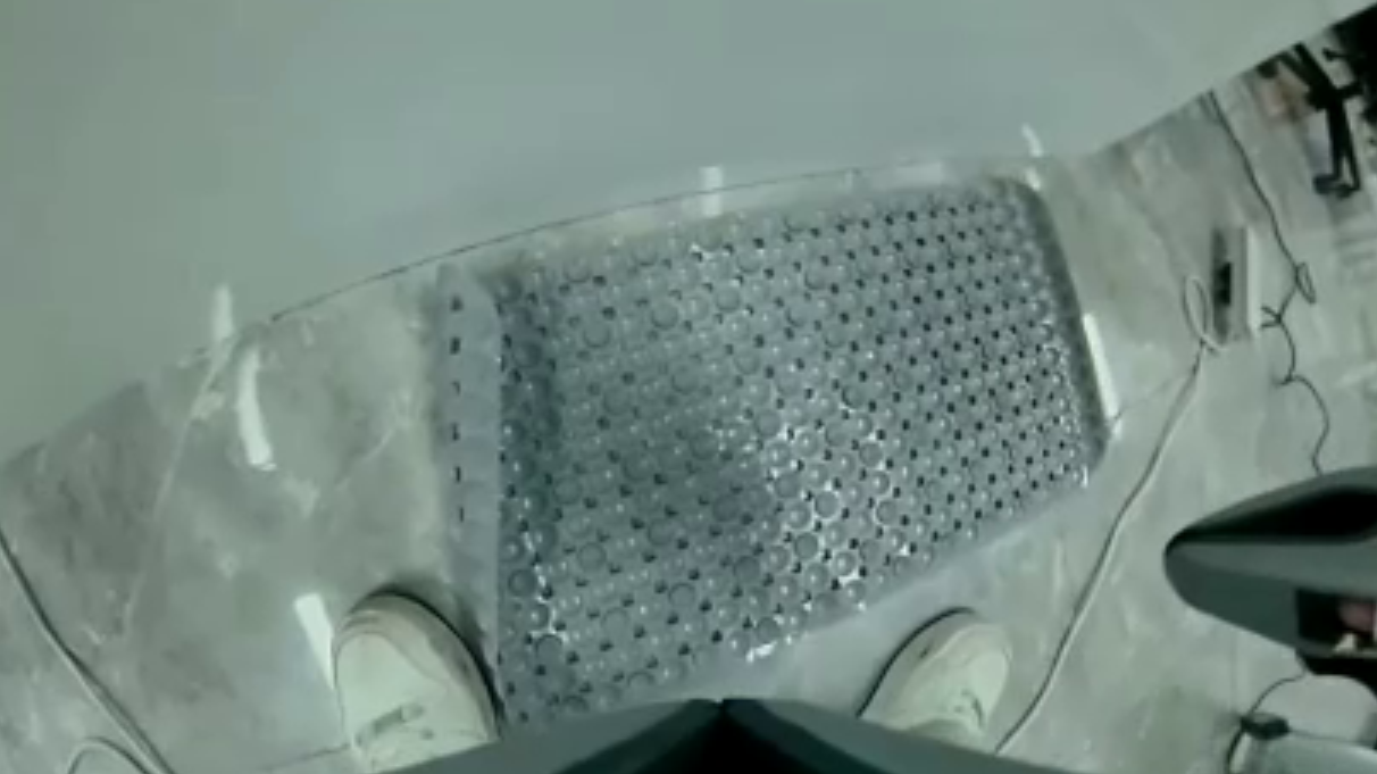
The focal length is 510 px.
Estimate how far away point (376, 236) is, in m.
0.311
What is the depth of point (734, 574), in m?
0.418
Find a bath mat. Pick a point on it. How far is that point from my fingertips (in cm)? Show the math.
Where the fingertips would meet: at (757, 692), depth ~ 11.0 cm
Bath mat: at (775, 431), depth ~ 43.0 cm
Forward = object depth - fingertip depth = 43.0 - 11.0 = 32.0 cm
Right of the fingertips ~ 3.7 cm
Down from the fingertips ~ -7.4 cm
Straight-line distance = sqrt(forward**2 + right**2 + down**2) = sqrt(32.0**2 + 3.7**2 + (-7.4)**2) = 33.1 cm
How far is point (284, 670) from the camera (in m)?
0.330
